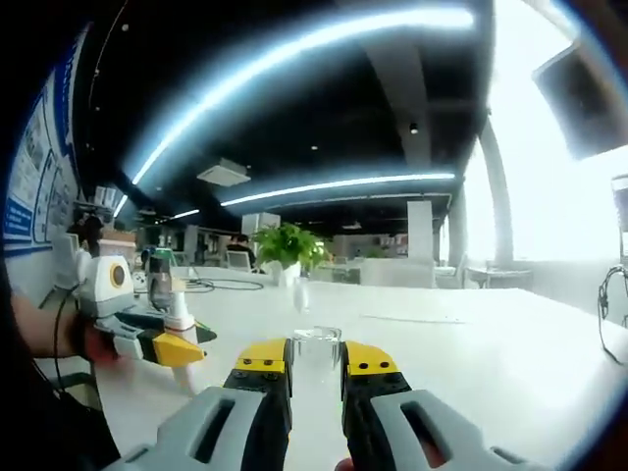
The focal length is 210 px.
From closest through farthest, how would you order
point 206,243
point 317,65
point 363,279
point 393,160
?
point 363,279
point 317,65
point 393,160
point 206,243

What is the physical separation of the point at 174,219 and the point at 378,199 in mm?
5739

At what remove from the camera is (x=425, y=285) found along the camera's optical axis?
1099 millimetres

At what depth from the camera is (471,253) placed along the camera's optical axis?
2.950m

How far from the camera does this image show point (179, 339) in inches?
5.69

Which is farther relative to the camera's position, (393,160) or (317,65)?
(393,160)

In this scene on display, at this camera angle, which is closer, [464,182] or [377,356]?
[377,356]

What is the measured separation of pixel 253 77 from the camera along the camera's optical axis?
1.725 metres

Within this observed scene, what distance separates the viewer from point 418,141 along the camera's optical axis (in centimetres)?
271.4

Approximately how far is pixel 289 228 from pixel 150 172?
4.596 metres

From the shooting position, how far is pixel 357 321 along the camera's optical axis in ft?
1.592

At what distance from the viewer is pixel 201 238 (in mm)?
4965

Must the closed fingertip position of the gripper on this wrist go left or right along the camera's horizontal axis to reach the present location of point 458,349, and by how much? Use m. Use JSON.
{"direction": "right", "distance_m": 0.224}

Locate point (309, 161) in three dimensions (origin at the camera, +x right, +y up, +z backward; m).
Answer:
(-0.250, 1.473, -3.575)

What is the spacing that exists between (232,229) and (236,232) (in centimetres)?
17.1

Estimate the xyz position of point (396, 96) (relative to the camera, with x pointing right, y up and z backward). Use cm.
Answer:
(88.3, 175.6, -194.0)

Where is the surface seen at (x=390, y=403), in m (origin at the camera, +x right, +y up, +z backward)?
(0.022, -0.052, -0.050)

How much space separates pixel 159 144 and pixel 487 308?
14.274ft

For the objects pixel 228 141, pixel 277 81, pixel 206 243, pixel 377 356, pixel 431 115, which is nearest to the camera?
pixel 377 356

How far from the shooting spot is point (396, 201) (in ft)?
17.152

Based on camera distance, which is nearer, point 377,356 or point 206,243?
point 377,356

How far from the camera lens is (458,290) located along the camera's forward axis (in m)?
0.856

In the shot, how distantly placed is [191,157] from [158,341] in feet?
13.823

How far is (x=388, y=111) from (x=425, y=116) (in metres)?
0.519

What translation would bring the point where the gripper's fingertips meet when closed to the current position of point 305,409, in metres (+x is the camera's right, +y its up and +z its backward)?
(-0.029, -0.115, -0.034)

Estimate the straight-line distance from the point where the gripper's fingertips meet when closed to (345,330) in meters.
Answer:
0.327

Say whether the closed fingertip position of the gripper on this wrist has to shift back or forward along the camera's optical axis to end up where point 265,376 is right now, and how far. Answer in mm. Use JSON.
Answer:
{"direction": "back", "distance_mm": 58}
